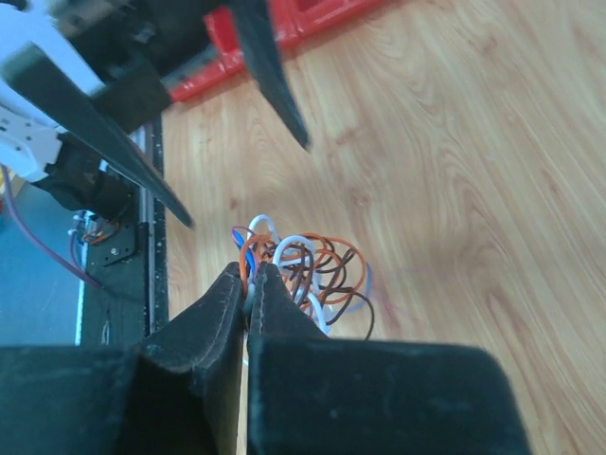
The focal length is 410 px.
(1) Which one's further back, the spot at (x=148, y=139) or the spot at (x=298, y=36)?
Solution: Comparing the spot at (x=298, y=36) and the spot at (x=148, y=139), the more distant object is the spot at (x=148, y=139).
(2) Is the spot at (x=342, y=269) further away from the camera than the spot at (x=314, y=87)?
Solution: nope
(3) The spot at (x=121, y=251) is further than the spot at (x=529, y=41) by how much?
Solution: Taking the spot at (x=529, y=41) as the reference, the spot at (x=121, y=251) is farther away by 4.7 inches.
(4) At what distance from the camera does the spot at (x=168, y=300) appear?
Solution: The distance from the camera to the spot at (x=168, y=300) is 20.5 inches.
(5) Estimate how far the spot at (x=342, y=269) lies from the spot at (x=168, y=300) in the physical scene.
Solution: The spot at (x=342, y=269) lies at a distance from the spot at (x=168, y=300) of about 9.4 inches.
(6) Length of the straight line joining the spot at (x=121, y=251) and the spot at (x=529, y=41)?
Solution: The estimated distance from the spot at (x=529, y=41) to the spot at (x=121, y=251) is 22.7 inches.
